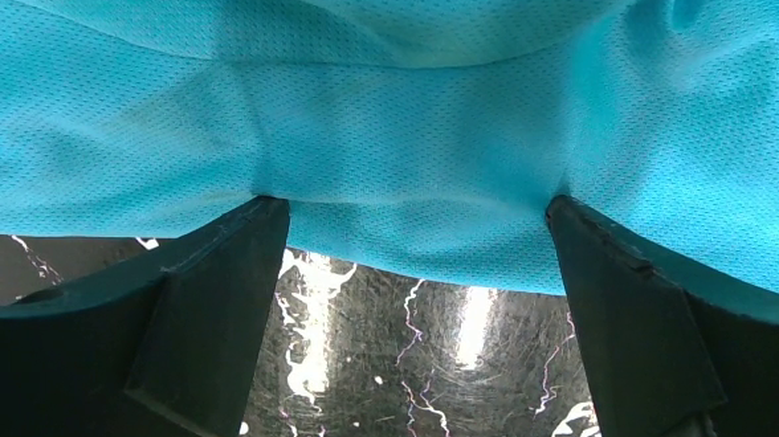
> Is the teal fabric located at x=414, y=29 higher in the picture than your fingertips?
yes
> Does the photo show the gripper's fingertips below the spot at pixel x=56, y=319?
no
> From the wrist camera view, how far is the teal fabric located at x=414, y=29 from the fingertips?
roughly 5.7 cm
